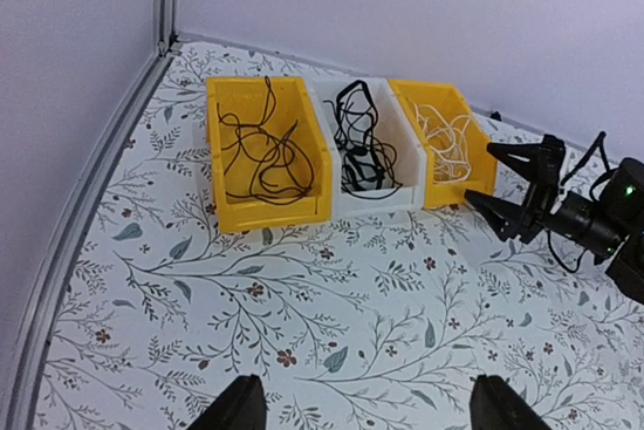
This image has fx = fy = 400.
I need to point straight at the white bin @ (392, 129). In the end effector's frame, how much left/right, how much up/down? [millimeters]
right by 31 and down by 56
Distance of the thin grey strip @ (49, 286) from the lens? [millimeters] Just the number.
314
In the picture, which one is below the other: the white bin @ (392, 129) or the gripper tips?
the gripper tips
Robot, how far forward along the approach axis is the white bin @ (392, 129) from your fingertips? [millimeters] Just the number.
430
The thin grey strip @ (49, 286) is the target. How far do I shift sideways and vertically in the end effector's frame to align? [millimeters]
left by 328 and down by 134
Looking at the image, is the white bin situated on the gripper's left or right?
right
